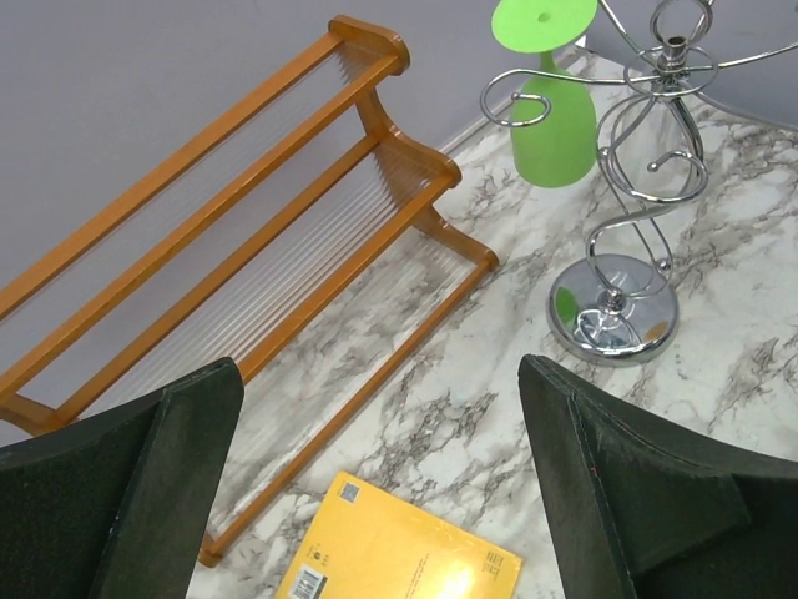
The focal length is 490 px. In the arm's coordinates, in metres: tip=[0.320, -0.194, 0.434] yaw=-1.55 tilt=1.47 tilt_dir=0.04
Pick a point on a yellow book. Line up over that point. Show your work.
Yellow book: at (372, 545)
Spot straight below the gripper: (488, 549)
Offset right in the picture: about -0.118 m
Offset up in the picture: about 0.007 m
Picture right, in the arm's axes = (cos(yaw), sin(yaw)) = (cos(-1.55), sin(-1.55)) = (0.021, -1.000)
Picture up, in the arm's axes = (-sin(yaw), cos(yaw)) = (1.000, 0.021)
Move = offset right * picture right + offset up * picture up = -0.118 * (0.021, -1.000) + 0.007 * (1.000, 0.021) = (0.005, 0.118) m
New position = tip + move = (0.320, -0.194) + (0.005, 0.118) = (0.325, -0.076) m
Distance to move = sqrt(0.005^2 + 0.118^2) = 0.118 m
Lined up before the move (within 0.02 m)? 0.118 >= 0.02, so no
